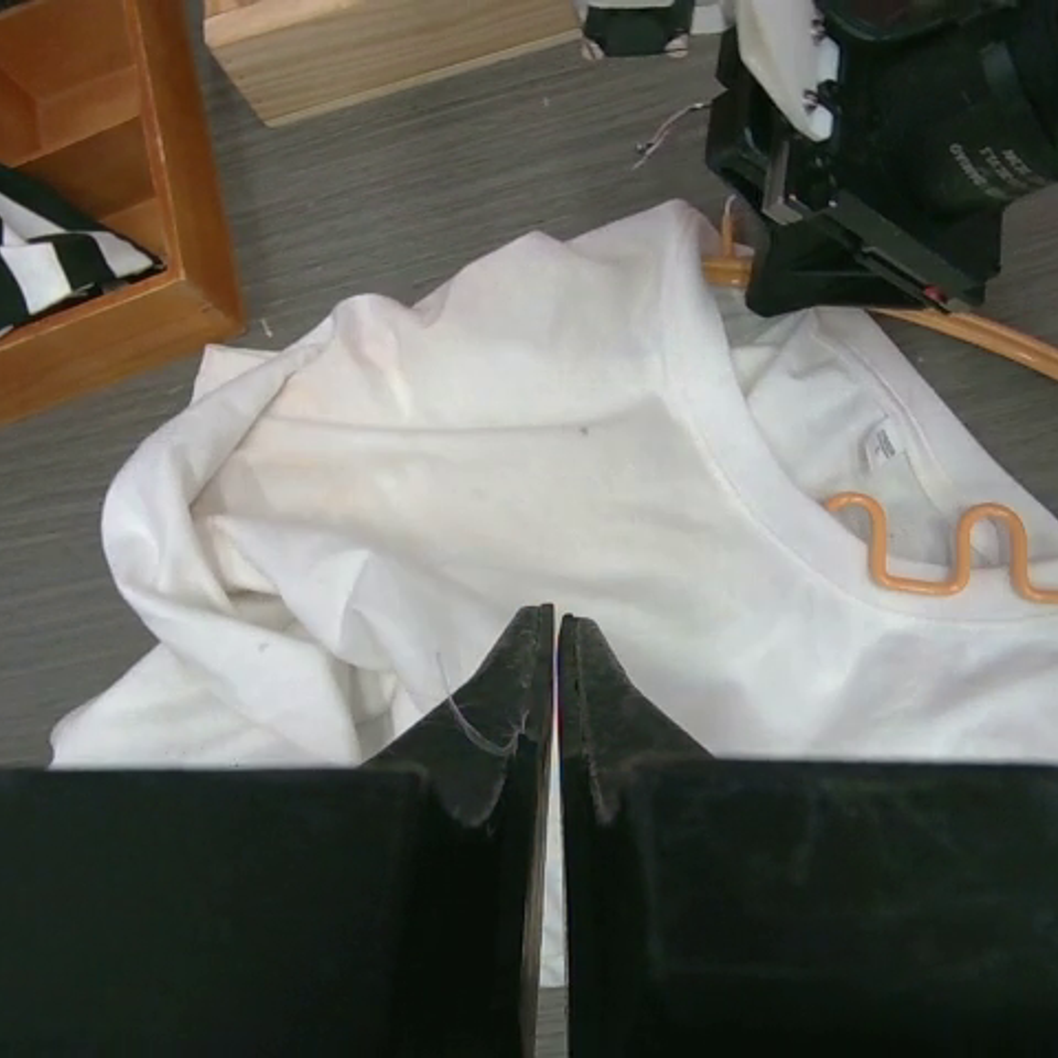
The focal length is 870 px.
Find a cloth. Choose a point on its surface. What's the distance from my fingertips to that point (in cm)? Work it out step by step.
Where the fingertips would meet: pixel (551, 631), depth ≈ 14.9 cm
Cloth: pixel (580, 435), depth ≈ 32.4 cm
Forward = object depth - fingertip depth = 32.4 - 14.9 = 17.5 cm
Right of the fingertips ≈ 0.8 cm
Down from the fingertips ≈ -5.3 cm
Distance = √(forward² + right² + down²) = √(17.5² + 0.8² + (-5.3)²) = 18.3 cm
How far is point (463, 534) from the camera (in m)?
0.320
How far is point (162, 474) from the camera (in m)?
0.302
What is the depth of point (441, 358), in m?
0.328
